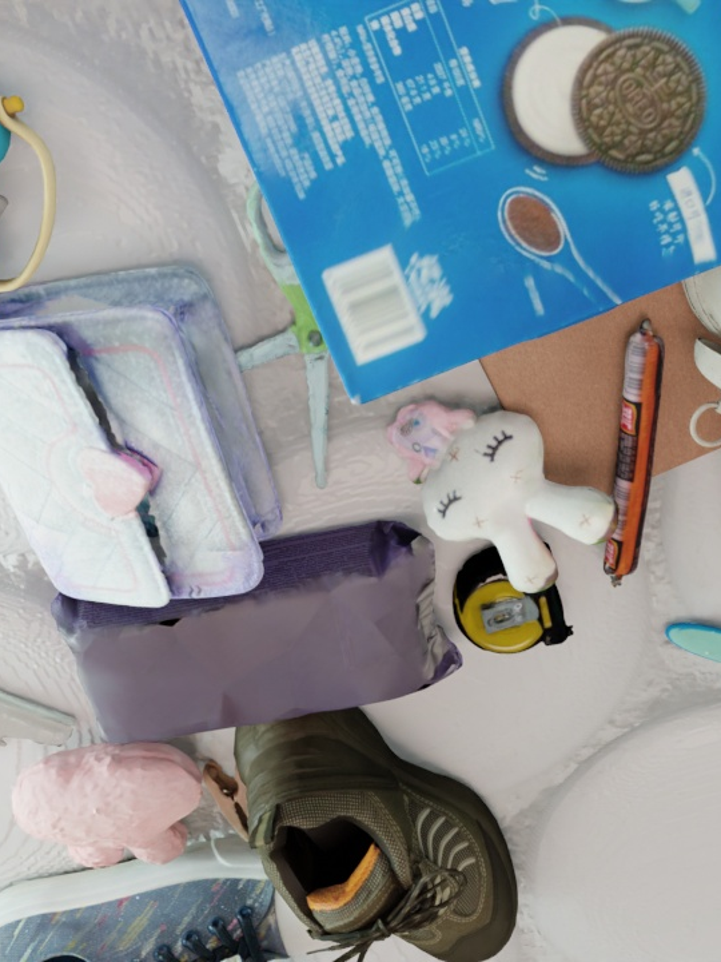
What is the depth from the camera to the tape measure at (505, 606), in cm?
67.2
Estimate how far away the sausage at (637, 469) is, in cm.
63.2
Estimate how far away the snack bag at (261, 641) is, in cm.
65.5
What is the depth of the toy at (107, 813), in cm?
71.6
